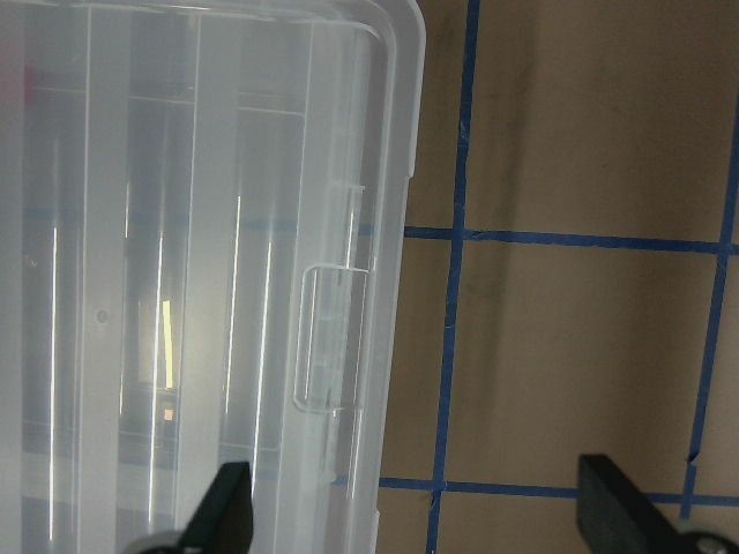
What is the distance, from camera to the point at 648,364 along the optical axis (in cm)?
49.3

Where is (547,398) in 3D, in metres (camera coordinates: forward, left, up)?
(0.499, -0.165, -0.112)

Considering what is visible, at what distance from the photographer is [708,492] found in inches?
20.11

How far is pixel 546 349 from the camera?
0.492 m

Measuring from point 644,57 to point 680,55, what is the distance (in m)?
0.030

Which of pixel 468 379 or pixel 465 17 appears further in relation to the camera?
pixel 468 379

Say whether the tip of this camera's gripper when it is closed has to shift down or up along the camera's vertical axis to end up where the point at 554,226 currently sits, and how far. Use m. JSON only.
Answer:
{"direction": "up", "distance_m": 0.104}

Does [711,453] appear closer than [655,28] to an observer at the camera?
No

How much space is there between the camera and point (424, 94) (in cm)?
45.8

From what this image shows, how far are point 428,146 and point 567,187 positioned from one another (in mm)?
127

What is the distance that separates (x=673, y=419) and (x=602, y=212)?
208mm

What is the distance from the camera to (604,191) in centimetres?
46.9

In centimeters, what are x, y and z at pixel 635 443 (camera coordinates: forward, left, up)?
(50.5, -25.0, -15.6)

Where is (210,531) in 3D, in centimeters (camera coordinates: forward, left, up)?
(11.2, 3.4, -5.3)

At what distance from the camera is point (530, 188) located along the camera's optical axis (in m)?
0.470

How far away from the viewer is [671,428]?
50.2cm

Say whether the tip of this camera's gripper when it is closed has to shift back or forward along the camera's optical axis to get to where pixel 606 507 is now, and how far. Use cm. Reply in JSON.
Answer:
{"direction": "back", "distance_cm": 3.3}

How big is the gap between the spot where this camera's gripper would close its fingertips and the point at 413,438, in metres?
0.358

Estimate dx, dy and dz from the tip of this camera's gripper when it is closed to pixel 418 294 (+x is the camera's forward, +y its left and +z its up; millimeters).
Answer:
(325, -31, 43)

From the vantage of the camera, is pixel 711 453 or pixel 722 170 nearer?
pixel 722 170

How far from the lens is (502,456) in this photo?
0.508 m

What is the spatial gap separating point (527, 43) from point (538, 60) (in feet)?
0.057

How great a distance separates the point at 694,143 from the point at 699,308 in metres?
0.147

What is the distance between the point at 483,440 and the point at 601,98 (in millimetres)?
323

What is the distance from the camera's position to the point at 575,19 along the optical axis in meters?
0.448
